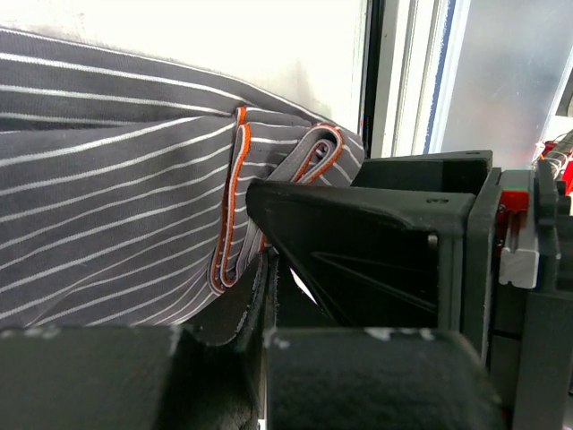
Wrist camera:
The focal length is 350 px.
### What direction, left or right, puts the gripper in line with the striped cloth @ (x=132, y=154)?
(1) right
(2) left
(2) left

